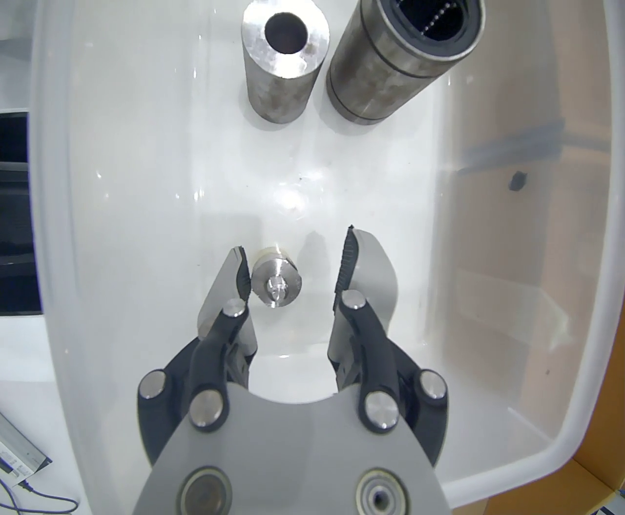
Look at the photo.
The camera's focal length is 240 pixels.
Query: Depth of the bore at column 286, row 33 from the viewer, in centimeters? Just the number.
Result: 9.9
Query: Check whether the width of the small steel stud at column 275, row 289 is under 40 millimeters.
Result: Yes
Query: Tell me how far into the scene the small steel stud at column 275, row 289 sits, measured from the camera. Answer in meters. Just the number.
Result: 0.111
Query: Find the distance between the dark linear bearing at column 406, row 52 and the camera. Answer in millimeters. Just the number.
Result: 84
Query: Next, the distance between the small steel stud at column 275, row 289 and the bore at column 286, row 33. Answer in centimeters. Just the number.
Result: 11.6
